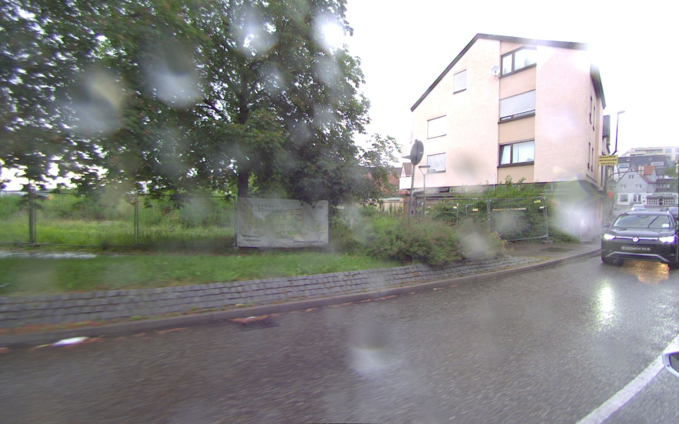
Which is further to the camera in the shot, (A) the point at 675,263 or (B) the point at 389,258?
(A) the point at 675,263

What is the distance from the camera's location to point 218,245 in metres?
12.7

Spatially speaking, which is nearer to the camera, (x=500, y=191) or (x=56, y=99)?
(x=56, y=99)

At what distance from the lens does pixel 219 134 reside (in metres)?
11.2

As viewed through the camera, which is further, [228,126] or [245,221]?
[245,221]

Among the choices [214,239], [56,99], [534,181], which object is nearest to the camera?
[56,99]

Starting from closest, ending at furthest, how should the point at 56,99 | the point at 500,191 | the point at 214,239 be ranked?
the point at 56,99
the point at 214,239
the point at 500,191

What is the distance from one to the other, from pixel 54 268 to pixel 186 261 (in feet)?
6.02

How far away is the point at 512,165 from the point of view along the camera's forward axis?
21.3 m

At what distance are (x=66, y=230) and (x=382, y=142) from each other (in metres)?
14.9

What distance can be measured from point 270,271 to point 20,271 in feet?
11.8

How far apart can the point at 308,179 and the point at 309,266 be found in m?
5.27

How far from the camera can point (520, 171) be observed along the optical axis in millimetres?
20822

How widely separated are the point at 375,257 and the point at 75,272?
5.84m

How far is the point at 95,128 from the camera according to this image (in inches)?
222

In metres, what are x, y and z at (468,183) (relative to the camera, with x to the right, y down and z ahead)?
(8.84, -2.05, 24.33)

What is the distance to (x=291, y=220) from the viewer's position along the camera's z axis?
13.1 meters

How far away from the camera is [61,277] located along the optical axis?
4.98 meters

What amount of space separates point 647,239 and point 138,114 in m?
13.9

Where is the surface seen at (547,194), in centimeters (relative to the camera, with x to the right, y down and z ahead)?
(1043, -98, 1765)

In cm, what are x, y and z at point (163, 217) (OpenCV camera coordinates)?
(-1095, 18, 2135)

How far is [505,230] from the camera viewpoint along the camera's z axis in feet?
54.8

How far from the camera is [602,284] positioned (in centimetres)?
747
